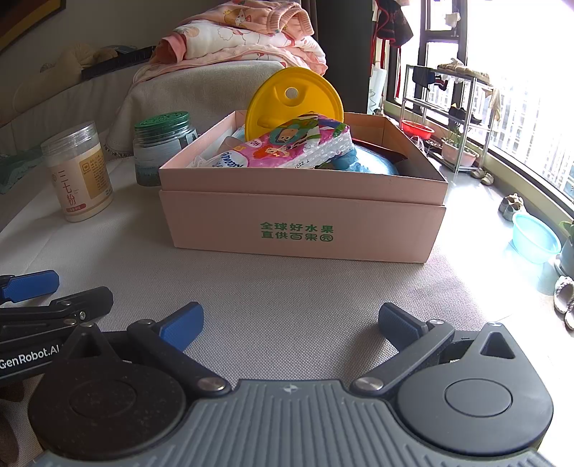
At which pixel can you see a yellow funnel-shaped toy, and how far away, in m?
[294, 101], 0.229 m

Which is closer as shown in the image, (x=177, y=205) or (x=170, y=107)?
(x=177, y=205)

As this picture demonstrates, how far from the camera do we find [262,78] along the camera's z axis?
327mm

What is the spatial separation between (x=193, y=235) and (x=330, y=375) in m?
0.135

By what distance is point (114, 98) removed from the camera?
753mm

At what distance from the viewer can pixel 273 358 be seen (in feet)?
0.433

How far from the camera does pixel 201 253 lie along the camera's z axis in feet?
0.647

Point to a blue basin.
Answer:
(535,236)

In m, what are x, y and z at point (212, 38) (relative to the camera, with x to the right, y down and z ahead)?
(-0.119, -0.312, 0.310)

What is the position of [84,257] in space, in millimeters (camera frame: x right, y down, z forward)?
(-189, 13, 192)

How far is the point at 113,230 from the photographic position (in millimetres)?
222

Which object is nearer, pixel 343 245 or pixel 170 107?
pixel 343 245

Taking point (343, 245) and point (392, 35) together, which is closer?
point (343, 245)

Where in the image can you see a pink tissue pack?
(283, 147)

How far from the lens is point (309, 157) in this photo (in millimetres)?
187

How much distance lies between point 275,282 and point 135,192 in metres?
0.227

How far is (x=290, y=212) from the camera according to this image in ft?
0.558

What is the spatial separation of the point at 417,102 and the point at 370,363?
2.518m

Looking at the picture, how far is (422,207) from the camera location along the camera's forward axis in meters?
0.158

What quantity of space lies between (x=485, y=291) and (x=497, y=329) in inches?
4.31

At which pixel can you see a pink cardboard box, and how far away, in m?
[301,222], 0.174 m
